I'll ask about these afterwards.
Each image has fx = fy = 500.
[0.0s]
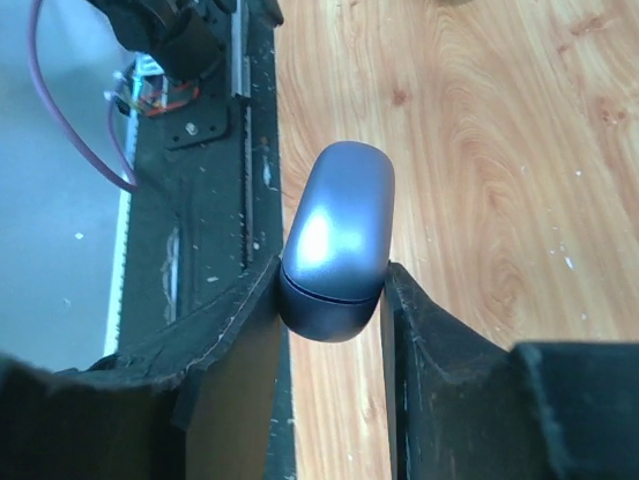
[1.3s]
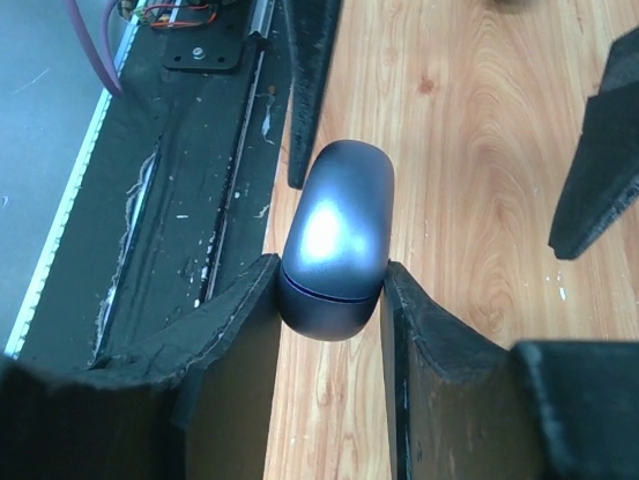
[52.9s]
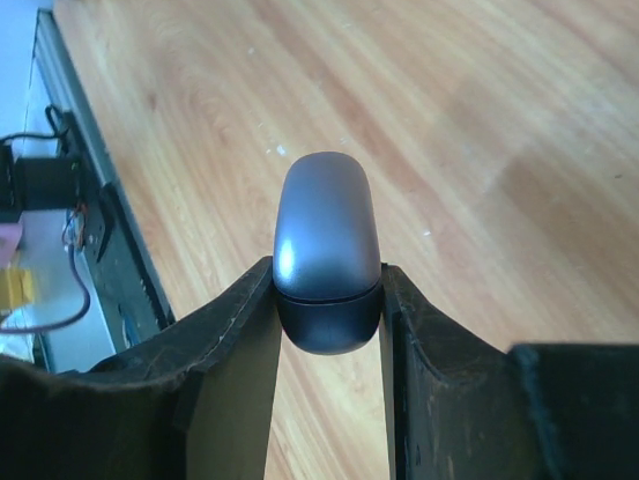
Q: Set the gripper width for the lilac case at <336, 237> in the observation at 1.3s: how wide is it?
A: About 1.0 in across.
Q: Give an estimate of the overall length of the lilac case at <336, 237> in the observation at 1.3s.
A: Somewhere around 2.2 in.
